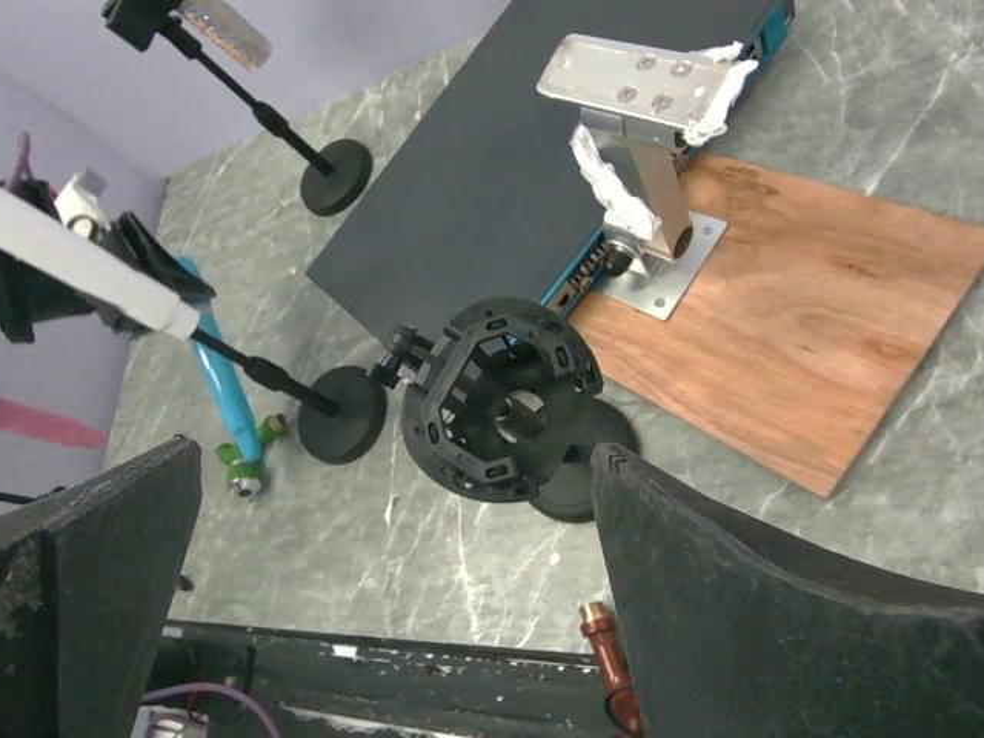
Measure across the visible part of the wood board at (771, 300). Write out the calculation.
Physical span ≈ 22.0 cm
Edges: (691, 421), (846, 190)
Span in pixels = √((846 - 691)² + (421 - 190)²) = 278 px
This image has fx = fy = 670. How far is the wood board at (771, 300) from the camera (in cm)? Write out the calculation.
Distance = focal length · physical span / span in pixels = 670 · 22.0 / 278 = 53.0 cm
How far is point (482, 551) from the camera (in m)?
0.600
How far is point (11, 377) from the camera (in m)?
0.903
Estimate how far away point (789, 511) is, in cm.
48.1
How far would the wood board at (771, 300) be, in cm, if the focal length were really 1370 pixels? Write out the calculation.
Distance = focal length · physical span / span in pixels = 1370 · 22.0 / 278 = 108.4 cm
